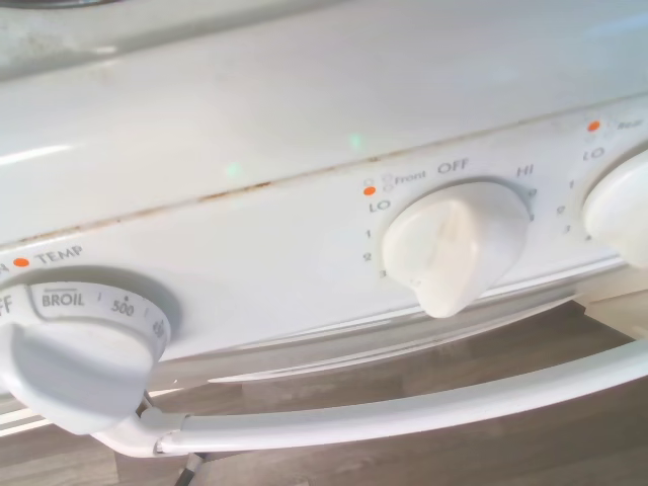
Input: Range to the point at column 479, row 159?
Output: 7.3 inches
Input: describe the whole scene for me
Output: This is a tilted close-up of the front control panel of a white stove, with white knobs along it and printed labels such as OFF, LO, HI and TEMP. A brownish stained seam runs along the panel above the knobs. Below it is a white curved handle, with a grey-brown wood-look floor underneath.
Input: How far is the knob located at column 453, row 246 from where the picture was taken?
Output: 7.4 inches
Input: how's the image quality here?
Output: Bright, a bit soft and washed out
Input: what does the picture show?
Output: It shows the front of a white stove with its control knobs and door handle, seen from above at an angle.
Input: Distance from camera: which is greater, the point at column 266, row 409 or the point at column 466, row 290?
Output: the point at column 266, row 409
